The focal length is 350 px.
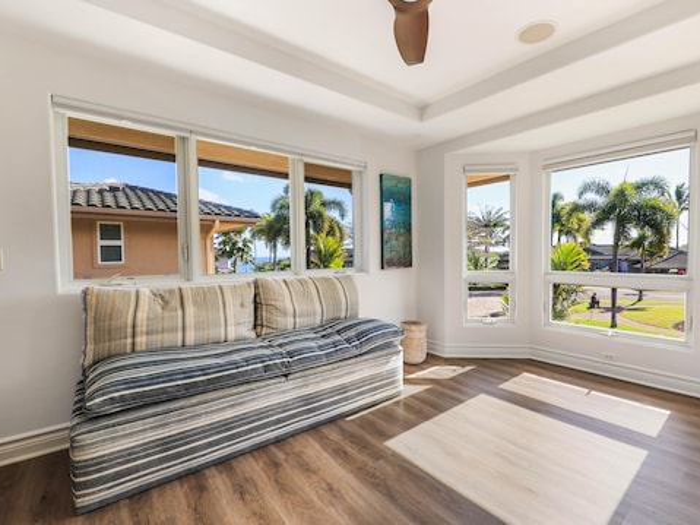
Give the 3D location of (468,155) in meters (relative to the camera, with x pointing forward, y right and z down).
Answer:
(3.86, 1.34, -1.20)

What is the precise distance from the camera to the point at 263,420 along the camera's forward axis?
2248mm

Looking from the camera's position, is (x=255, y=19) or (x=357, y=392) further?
(x=357, y=392)

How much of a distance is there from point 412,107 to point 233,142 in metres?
1.64

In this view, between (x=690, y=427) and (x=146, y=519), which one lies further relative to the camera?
(x=690, y=427)

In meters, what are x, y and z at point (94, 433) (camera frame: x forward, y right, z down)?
(1.73, -1.18, 0.80)

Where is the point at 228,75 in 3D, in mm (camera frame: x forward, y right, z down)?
(2511, -828, -1298)

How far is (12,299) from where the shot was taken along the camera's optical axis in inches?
86.4

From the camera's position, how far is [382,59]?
2.54 metres

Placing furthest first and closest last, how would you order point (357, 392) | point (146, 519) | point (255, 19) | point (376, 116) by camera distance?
point (376, 116) > point (357, 392) > point (255, 19) > point (146, 519)

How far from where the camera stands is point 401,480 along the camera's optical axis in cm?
185

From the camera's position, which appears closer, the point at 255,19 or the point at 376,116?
the point at 255,19

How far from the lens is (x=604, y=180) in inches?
128

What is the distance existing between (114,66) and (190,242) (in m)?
1.23

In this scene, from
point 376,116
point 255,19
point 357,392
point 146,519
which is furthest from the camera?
point 376,116

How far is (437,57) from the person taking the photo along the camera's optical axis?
8.17ft

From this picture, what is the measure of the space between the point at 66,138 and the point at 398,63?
2278 millimetres

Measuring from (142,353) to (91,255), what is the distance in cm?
83

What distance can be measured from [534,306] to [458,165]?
5.85 feet

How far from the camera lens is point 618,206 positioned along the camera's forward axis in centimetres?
317

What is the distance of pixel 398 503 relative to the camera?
1.69m

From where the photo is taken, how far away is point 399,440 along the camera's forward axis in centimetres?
223

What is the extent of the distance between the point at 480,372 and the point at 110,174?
11.4 feet
